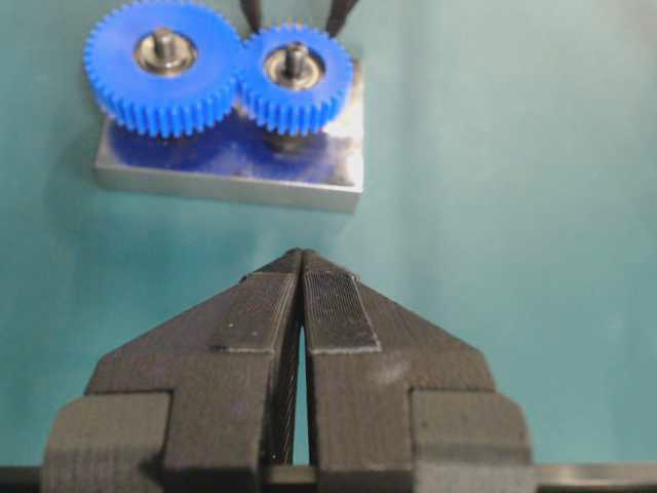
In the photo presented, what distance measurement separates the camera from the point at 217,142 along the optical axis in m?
0.337

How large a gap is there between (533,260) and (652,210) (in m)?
0.083

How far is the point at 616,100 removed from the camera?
0.400 metres

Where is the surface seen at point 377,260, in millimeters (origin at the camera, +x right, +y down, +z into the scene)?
(31, 9, 331)

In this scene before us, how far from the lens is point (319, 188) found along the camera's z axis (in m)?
0.330

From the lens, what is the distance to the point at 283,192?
1.093ft

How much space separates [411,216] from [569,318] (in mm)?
94

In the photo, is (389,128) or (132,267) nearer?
(132,267)

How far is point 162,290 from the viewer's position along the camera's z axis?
1.024 ft

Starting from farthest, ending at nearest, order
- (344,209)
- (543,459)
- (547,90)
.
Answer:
1. (547,90)
2. (344,209)
3. (543,459)

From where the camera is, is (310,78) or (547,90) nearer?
(310,78)

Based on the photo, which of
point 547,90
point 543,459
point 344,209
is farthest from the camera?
point 547,90

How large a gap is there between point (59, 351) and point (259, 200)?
120mm

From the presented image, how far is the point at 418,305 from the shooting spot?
32.2 cm

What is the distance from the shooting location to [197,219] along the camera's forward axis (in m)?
0.333

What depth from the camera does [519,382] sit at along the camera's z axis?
308mm

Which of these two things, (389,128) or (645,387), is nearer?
(645,387)

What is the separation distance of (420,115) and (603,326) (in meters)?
0.152

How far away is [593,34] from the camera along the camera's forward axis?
42.5cm

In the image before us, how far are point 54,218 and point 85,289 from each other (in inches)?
1.69

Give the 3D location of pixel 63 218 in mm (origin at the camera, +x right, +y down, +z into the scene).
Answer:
(-126, -12, 325)

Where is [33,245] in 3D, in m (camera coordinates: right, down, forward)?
(-0.138, 0.002, 0.316)

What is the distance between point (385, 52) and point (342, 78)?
96 mm
